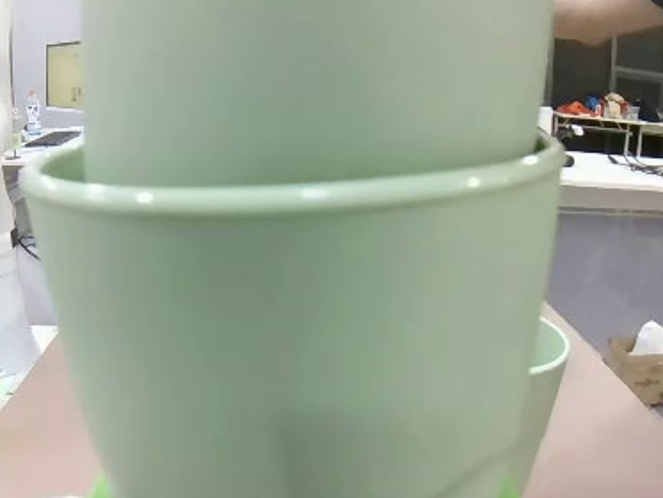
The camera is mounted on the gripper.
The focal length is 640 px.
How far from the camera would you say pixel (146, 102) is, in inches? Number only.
2.7
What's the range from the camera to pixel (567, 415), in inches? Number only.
21.3
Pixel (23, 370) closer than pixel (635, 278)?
Yes
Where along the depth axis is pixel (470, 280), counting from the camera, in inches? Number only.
2.8
